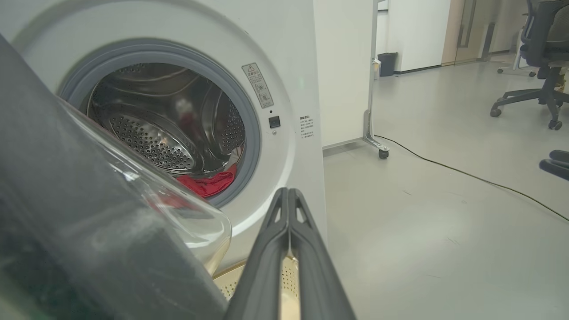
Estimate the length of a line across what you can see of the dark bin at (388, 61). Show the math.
True span ≈ 23.8 cm
Edges: (387, 53), (390, 75)
Span in pixels = √((390 − 387)² + (75 − 53)²) = 22 px
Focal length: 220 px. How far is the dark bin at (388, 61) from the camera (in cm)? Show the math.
Depth = focal length × true span / span in pixels = 220 × 23.8 / 22 = 238.0 cm
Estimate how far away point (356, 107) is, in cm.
110.2
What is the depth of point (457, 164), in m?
1.031
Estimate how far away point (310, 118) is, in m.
0.397
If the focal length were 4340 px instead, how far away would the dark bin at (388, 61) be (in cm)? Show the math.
Depth = focal length × true span / span in pixels = 4340 × 23.8 / 22 = 4695.1 cm
